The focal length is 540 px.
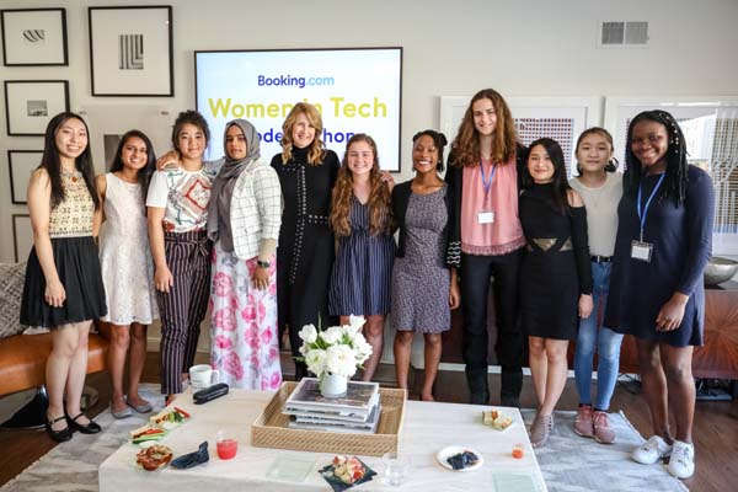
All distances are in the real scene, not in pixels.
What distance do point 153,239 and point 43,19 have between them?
2300 mm

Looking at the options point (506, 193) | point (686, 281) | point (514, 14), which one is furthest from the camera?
point (514, 14)

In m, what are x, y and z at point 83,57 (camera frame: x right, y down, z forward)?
(-2.01, -1.32, 3.78)

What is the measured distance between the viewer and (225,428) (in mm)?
1827

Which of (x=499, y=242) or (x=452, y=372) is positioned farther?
(x=452, y=372)

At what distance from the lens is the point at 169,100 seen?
3736mm

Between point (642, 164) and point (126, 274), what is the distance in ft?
8.07

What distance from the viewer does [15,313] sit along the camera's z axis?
2.86 metres

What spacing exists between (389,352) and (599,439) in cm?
145

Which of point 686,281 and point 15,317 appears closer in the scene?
point 686,281

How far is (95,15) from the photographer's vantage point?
3.71m

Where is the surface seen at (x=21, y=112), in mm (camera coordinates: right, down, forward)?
(-2467, -948, 3828)

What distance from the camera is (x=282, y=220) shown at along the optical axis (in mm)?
2754

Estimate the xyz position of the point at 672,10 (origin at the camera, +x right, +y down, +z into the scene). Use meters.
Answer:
(1.89, -1.47, 3.37)

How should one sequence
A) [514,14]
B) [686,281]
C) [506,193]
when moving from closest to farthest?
[686,281]
[506,193]
[514,14]

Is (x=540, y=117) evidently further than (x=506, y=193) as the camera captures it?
Yes

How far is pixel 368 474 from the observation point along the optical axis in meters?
1.54

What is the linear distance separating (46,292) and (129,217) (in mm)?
501

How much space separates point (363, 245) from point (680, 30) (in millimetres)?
2493

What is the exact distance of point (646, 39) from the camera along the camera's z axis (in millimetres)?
3400

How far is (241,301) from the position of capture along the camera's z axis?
2674 mm

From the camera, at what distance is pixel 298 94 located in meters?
3.63

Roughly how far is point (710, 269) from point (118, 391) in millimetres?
3262
